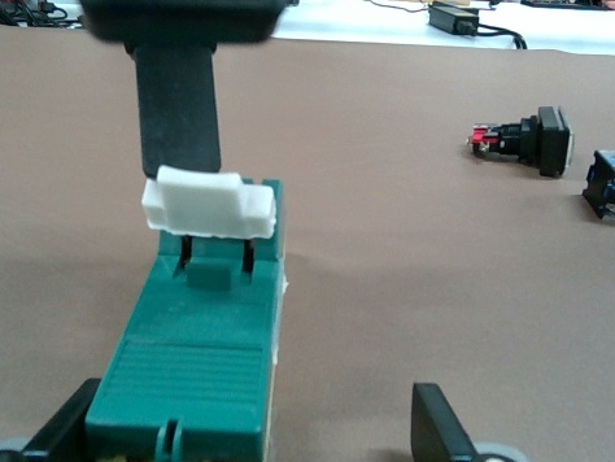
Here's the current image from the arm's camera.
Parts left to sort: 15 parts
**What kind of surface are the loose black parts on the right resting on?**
A plain brown tabletop

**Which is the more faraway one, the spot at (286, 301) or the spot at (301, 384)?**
The spot at (286, 301)

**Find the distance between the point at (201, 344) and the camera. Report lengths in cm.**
14.1 centimetres

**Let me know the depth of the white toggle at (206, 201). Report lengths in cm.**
14.2 centimetres

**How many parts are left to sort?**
15 parts

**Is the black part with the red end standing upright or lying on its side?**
Lying on its side

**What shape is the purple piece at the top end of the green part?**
It's white, not purple; roughly a block

